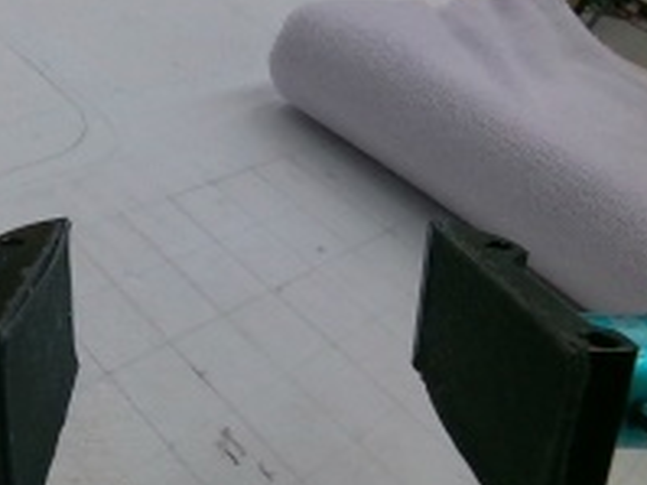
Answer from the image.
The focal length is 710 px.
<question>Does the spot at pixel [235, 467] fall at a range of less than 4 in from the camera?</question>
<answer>no</answer>
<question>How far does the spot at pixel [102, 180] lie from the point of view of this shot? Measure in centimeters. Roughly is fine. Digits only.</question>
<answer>22</answer>
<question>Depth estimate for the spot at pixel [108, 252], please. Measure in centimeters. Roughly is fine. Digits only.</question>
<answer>20</answer>
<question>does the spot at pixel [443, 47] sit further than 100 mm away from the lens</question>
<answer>yes</answer>
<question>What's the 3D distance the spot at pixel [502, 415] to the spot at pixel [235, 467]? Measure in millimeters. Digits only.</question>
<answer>86</answer>
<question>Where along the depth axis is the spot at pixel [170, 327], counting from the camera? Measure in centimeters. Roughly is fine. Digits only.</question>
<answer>18</answer>
